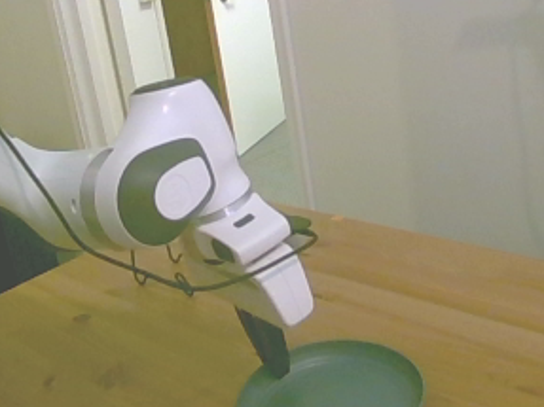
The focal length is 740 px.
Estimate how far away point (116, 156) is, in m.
0.651
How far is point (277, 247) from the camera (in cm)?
71.3
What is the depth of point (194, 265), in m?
0.841
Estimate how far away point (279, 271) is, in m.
0.705
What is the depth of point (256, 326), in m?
0.793
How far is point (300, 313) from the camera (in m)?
0.714
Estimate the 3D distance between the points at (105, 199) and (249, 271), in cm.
15.5
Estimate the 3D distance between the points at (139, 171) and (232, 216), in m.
0.129
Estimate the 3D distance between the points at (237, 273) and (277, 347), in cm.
10.8
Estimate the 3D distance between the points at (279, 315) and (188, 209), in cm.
14.1
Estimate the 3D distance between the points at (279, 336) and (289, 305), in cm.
11.1
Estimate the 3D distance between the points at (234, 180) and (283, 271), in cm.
10.2
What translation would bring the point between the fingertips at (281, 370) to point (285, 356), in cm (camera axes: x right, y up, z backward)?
0.5, 1.9, 1.3
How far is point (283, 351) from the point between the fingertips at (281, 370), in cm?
3.2
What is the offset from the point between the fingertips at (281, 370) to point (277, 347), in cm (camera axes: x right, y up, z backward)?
-0.3, 3.3, 2.4
